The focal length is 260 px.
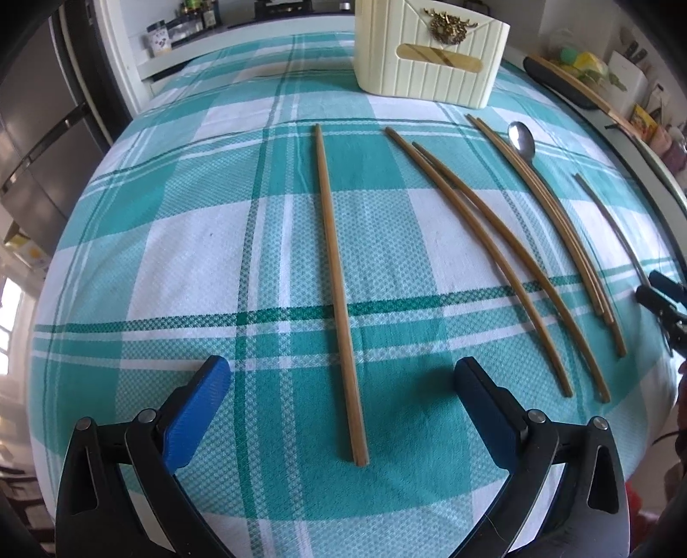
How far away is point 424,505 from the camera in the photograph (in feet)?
0.260

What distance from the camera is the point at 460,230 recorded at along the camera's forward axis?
0.479ft

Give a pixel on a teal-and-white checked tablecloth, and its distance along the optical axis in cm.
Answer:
(172, 241), 14.3 cm

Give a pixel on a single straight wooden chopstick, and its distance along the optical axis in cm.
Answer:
[339, 292], 12.6 cm

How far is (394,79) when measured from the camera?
0.213 meters

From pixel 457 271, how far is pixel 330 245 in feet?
0.227

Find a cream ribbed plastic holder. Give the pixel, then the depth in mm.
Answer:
(430,65), 193 mm

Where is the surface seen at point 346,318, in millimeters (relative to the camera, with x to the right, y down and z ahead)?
(2, 15, 120)

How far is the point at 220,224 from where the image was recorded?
0.148 meters

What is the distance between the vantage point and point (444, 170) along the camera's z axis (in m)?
0.168

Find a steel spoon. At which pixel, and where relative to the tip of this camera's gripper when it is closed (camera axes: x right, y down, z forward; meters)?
(522, 138), offset (0.176, -0.176, 0.053)

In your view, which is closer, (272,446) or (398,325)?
(272,446)

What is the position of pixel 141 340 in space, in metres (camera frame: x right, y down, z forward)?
(-0.109, 0.031, 0.113)

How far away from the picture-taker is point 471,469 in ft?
0.281

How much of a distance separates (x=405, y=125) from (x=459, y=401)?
21.8 centimetres

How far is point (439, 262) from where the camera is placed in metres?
0.135

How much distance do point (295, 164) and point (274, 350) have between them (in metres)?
0.129

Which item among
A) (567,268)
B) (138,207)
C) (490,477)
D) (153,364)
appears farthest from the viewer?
(138,207)

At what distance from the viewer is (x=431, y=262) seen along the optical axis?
0.445ft

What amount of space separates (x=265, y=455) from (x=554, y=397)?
145 millimetres

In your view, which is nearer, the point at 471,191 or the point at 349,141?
the point at 471,191
